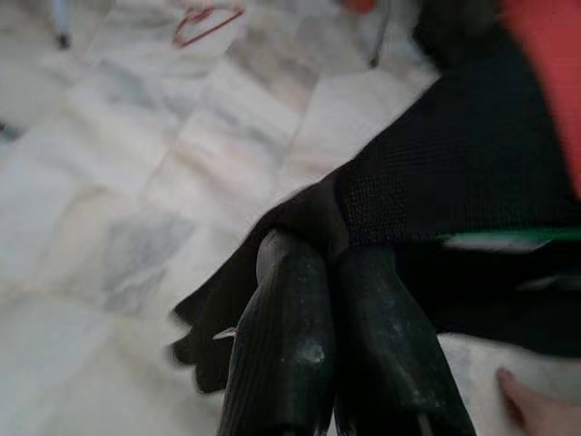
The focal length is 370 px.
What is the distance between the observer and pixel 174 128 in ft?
3.006

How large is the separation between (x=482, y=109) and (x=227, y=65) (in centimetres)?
114.3

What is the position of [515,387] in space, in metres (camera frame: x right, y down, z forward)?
(0.540, 0.421, 0.894)

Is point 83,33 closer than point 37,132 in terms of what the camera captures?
No

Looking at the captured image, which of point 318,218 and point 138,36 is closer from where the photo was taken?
point 318,218

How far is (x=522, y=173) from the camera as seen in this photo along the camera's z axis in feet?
0.251

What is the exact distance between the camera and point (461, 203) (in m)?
0.076

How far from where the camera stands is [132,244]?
745 millimetres

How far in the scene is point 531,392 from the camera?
0.870 meters

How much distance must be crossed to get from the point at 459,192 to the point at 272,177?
893mm

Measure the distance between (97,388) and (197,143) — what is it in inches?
22.59

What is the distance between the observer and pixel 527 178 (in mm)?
76

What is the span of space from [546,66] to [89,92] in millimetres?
1003

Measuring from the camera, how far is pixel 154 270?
73.5 centimetres

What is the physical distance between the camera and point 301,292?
6.2 cm

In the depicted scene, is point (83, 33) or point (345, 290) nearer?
point (345, 290)

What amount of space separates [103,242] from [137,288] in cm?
11.8

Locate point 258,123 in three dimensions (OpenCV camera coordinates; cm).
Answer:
(-10.4, -26.4, 103.8)

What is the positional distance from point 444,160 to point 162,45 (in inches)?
45.34

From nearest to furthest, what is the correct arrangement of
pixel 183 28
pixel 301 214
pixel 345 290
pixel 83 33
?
pixel 345 290
pixel 301 214
pixel 83 33
pixel 183 28

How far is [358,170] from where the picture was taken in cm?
8.3

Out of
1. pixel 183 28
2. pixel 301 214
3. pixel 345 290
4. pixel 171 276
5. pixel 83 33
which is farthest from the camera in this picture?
pixel 183 28

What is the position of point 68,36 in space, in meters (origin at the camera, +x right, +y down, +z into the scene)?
(-0.562, -0.444, 0.900)
